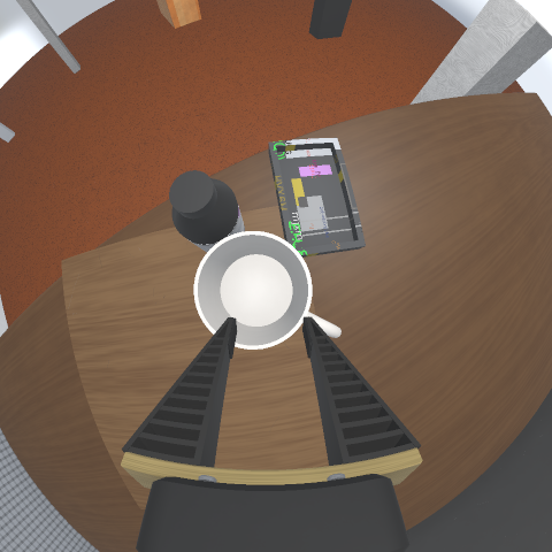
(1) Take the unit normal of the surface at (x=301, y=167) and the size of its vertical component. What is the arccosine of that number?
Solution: approx. 0°
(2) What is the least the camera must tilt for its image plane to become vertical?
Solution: approx. 86°
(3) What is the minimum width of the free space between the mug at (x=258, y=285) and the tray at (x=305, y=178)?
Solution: approx. 0.2 in
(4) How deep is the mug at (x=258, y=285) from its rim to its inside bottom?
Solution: approx. 3.2 in
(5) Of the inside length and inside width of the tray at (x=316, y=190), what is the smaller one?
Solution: approx. 2.7 in
